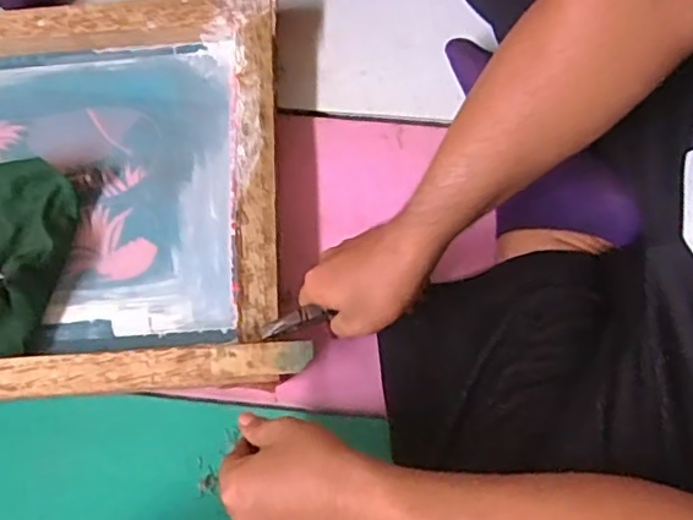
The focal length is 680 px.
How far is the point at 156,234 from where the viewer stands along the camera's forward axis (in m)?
0.643

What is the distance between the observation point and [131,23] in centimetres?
64.5

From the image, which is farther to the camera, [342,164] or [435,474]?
[342,164]

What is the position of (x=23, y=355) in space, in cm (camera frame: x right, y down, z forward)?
(-27.4, 7.9, 59.1)

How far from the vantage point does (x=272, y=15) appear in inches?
25.05

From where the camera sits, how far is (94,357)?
0.591 metres

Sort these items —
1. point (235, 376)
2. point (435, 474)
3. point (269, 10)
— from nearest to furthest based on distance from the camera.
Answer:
point (435, 474)
point (235, 376)
point (269, 10)

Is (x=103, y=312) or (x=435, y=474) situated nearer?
(x=435, y=474)

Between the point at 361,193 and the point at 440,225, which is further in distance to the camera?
the point at 361,193

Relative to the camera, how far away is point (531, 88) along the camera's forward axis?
416 mm

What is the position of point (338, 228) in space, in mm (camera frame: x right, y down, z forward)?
(-8, -32, 641)

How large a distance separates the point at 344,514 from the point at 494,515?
0.103 m

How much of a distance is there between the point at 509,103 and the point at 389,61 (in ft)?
0.876

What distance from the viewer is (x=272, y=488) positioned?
48.9cm

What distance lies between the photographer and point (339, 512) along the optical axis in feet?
1.545

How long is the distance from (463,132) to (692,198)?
148 mm

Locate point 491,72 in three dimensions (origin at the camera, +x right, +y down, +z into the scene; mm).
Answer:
(96, -125, 441)

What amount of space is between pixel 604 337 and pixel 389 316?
0.523ft

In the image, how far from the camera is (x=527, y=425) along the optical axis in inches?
20.31

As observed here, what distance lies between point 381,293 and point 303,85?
255 millimetres

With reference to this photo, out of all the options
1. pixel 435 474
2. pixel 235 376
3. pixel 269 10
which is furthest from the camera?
pixel 269 10

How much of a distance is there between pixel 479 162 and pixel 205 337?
308 millimetres

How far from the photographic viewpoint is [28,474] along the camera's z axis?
1.963 feet
